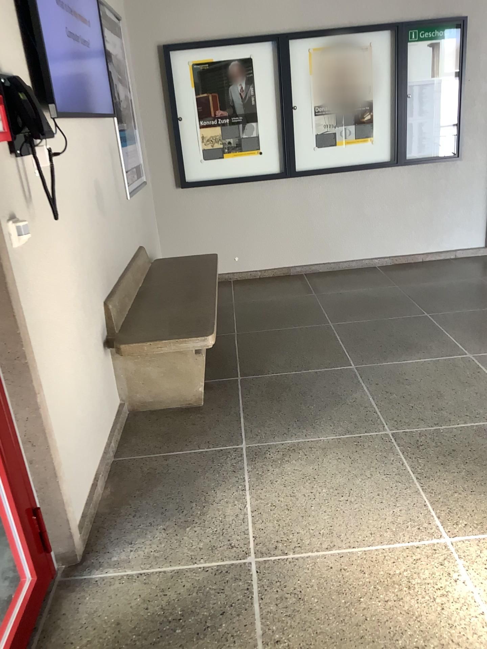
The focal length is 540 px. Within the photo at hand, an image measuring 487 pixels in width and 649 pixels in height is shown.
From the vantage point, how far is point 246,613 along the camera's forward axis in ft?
5.45

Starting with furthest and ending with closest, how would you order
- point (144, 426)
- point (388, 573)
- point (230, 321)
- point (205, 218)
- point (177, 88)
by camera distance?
point (205, 218) > point (177, 88) > point (230, 321) > point (144, 426) > point (388, 573)

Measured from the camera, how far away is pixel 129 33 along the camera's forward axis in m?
4.30

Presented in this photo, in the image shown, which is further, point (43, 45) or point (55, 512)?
point (43, 45)

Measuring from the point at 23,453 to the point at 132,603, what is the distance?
23.3 inches

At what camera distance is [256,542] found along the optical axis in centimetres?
193

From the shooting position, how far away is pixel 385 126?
4.62 metres

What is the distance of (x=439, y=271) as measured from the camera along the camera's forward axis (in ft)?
15.4

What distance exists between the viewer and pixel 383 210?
494 centimetres

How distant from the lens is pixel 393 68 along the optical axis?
4.48m

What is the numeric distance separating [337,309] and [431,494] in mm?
2107

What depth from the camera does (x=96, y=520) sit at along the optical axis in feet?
6.95

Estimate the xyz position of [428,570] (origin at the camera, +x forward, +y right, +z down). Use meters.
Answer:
(1.75, 0.60, 0.80)

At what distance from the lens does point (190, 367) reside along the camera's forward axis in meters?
2.82

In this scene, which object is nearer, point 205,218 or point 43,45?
point 43,45

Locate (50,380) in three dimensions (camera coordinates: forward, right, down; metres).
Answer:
(1.91, -0.68, 0.20)

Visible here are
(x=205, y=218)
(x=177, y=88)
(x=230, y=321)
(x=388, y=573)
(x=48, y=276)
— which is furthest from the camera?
(x=205, y=218)

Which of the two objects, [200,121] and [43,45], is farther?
[200,121]

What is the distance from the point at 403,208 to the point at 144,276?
2584 millimetres

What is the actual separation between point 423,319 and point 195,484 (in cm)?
216

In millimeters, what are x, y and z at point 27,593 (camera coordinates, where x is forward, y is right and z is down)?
(1700, -680, 850)

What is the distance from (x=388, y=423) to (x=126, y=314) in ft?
4.94

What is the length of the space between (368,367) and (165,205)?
2.57 meters
